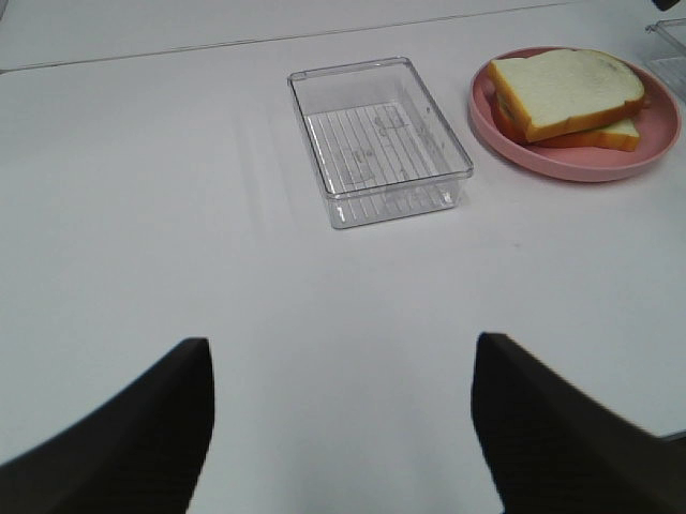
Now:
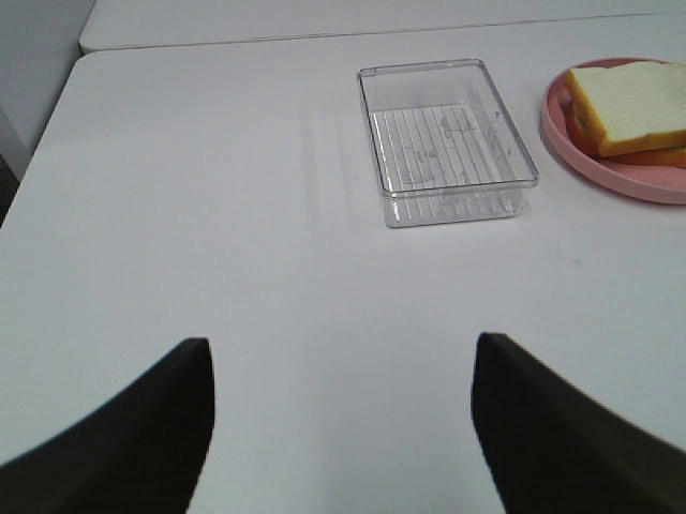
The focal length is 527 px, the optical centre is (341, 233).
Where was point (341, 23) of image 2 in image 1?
[265, 28]
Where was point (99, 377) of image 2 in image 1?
[46, 417]
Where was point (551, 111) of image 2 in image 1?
[478, 103]
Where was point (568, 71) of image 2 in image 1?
[490, 63]
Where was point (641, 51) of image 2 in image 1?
[554, 40]
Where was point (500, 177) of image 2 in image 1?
[436, 170]
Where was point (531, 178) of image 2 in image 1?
[466, 169]
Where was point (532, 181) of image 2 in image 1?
[467, 172]
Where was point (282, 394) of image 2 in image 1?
[244, 409]
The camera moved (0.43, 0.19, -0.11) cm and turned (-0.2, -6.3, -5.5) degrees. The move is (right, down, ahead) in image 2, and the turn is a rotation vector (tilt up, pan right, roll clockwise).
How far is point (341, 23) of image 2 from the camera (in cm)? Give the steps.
Same point in image 1: (265, 28)
Lens distortion: small
With the camera's turn undone = (265, 28) rotated by (0.2, 6.3, 5.5) degrees = (343, 24)
Shift in x = 343 - 341 = 2 px, too small to triangulate
Depth: about 71.7 cm
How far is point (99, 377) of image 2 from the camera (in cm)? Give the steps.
Same point in image 1: (46, 417)
Lens distortion: small
With the camera's turn undone = (46, 417) rotated by (0.2, 6.3, 5.5) degrees = (103, 380)
Shift in x = 103 - 99 = 4 px, too small to triangulate
Depth: about 38.7 cm
